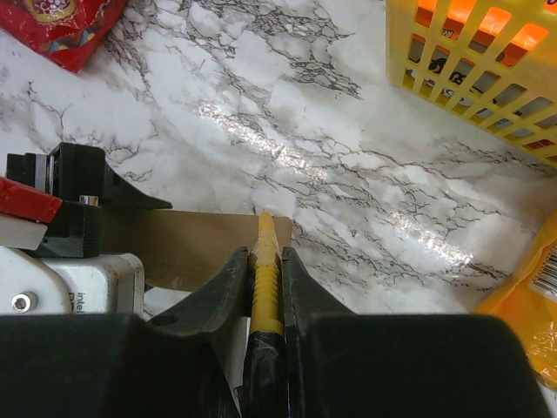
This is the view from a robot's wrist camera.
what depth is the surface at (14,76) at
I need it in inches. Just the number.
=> 14.2
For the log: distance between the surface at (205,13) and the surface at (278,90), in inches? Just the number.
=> 4.2
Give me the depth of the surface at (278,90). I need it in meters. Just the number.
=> 0.311
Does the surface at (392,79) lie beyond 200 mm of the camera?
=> yep
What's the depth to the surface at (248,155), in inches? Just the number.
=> 12.4
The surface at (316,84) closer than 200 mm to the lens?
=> nope
